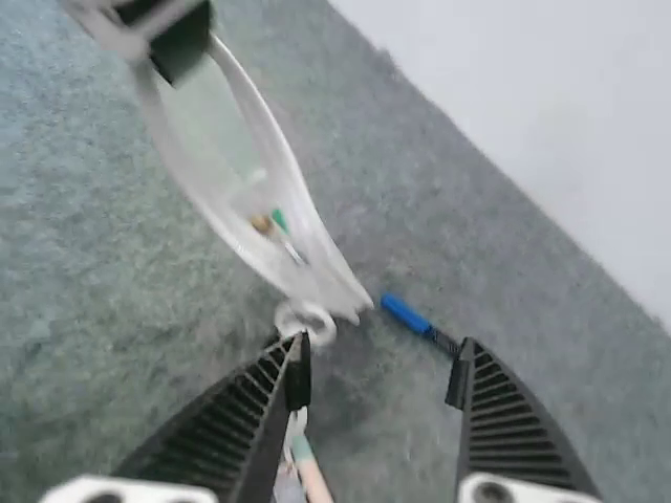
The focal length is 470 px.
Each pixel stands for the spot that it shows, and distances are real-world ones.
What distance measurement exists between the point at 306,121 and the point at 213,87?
8.8cm

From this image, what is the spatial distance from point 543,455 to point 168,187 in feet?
1.087

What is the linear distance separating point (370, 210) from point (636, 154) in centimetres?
21.4

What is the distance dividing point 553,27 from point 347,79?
20.1cm

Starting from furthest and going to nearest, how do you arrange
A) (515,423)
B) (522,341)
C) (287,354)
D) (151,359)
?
(522,341), (151,359), (287,354), (515,423)

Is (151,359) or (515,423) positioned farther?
(151,359)

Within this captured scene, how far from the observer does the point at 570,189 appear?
0.422 m

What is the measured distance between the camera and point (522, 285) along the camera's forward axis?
1.364 ft

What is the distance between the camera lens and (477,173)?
47.9 cm

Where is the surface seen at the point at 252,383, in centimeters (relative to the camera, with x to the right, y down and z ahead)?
(-2.0, 2.9, 10.4)

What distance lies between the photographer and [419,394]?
0.326m

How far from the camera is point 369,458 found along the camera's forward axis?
29.4 centimetres

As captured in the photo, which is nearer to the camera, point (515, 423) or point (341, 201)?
point (515, 423)

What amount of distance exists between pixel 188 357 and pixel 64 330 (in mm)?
72

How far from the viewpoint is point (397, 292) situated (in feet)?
1.205

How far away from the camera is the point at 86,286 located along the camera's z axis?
298 millimetres

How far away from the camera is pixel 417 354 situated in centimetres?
34.3

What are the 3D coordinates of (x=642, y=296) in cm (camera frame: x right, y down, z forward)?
(27.4, 4.1, 43.8)

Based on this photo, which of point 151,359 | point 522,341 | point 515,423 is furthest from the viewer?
point 522,341

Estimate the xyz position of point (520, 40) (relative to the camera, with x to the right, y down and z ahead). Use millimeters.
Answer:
(151, -182, 408)

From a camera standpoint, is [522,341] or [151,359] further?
[522,341]

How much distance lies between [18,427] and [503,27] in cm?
45.6

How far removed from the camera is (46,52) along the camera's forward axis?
385 millimetres
